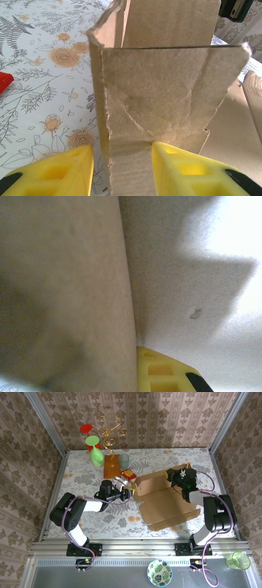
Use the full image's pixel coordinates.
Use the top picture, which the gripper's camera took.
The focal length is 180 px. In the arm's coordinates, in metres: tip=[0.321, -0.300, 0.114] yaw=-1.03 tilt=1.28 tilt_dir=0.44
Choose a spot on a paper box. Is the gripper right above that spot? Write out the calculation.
Paper box: at (163, 83)
Where the gripper would land: (122, 152)
Offset right in the image ≈ 0.003 m
Offset up in the image ≈ 0.007 m
Image right, in the arm's axes = (cos(yaw), sin(yaw)) = (cos(-1.03), sin(-1.03)) = (0.515, -0.857)
Image up, in the arm's axes = (-sin(yaw), cos(yaw)) = (0.857, 0.515)
Move = offset right × image right + offset up × image up = 0.003 × (0.515, -0.857) + 0.007 × (0.857, 0.515) = (0.008, 0.001) m
Target = tip + move = (0.321, -0.300) + (0.008, 0.001) = (0.329, -0.299) m
Length of the move = √(0.008² + 0.001²) = 0.008 m
Lined up (within 0.02 m)? 0.008 < 0.02, so yes
